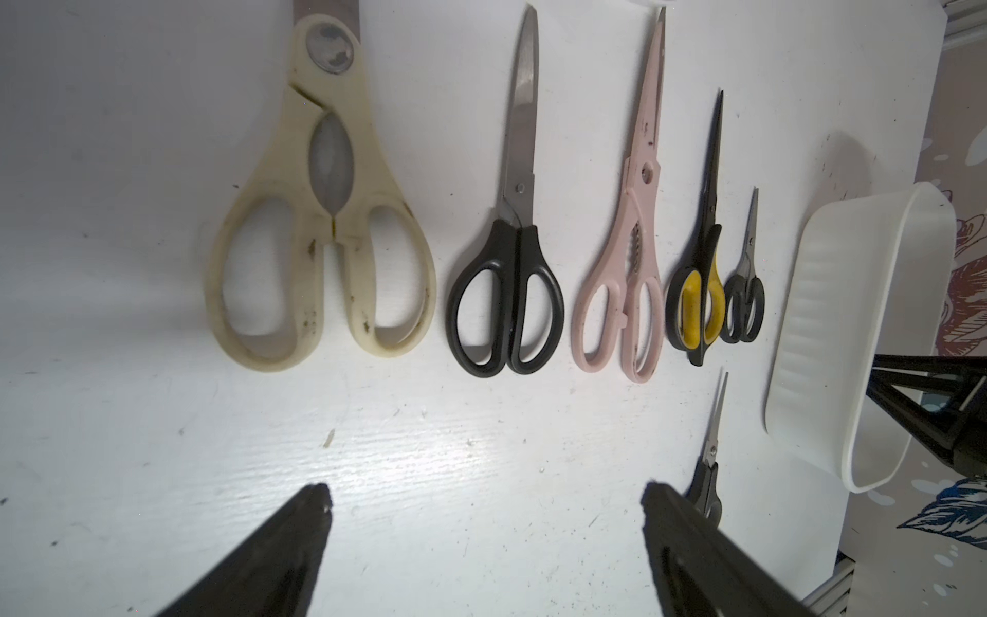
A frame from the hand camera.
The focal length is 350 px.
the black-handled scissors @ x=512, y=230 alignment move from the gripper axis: 1 centimetre to the right; 4 centimetres up
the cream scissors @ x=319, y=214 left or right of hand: left
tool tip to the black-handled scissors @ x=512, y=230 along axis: 11 centimetres
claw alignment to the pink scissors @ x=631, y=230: 9 centimetres to the right; 3 centimetres up
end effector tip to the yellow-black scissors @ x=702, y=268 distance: 23 centimetres
